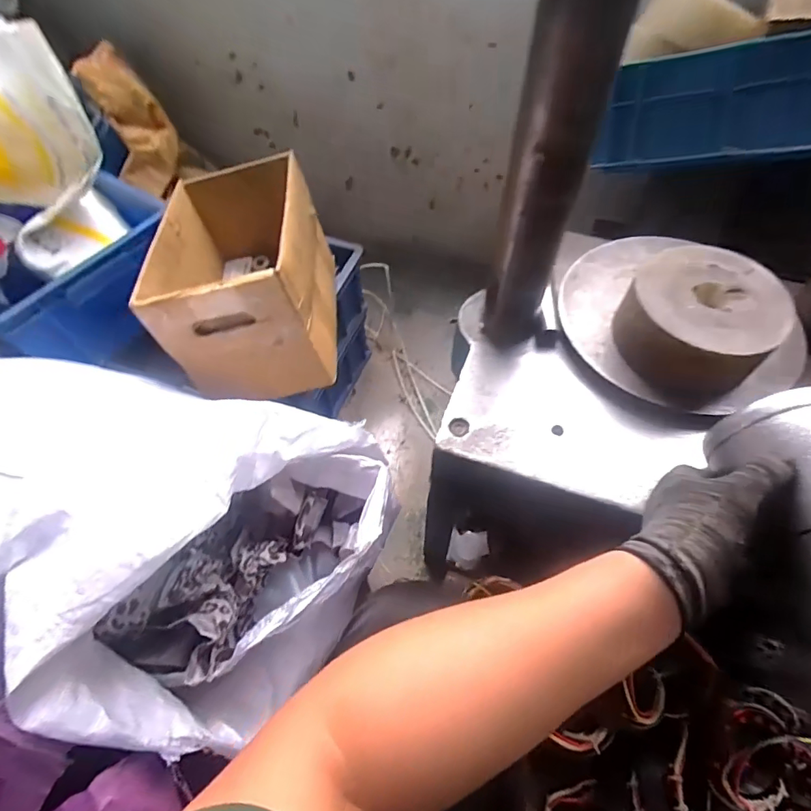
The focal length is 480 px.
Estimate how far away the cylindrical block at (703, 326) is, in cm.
50.0
